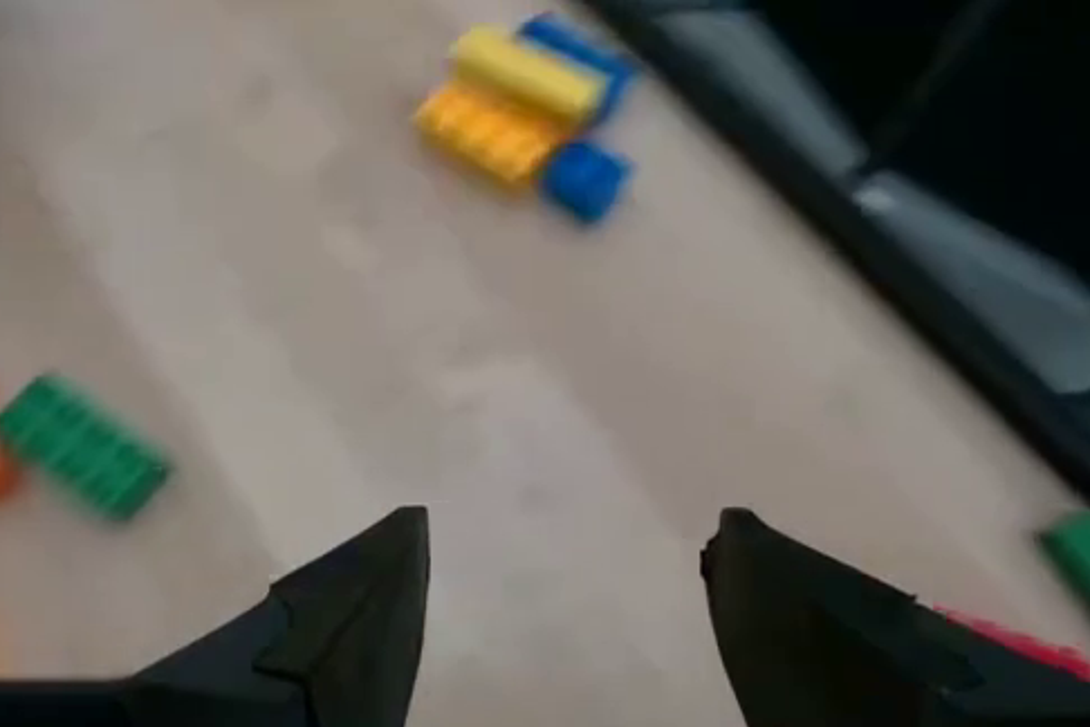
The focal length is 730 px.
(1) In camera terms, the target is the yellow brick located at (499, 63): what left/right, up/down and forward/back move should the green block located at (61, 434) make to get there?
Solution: right: 17.3 cm, up: 17.7 cm and forward: 6.4 cm
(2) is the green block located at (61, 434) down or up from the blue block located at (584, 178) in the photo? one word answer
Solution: down
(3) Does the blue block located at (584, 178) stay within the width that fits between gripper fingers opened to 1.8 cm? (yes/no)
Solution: no
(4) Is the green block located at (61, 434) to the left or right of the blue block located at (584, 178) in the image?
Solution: left
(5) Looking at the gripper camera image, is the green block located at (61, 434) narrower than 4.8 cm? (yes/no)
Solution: yes
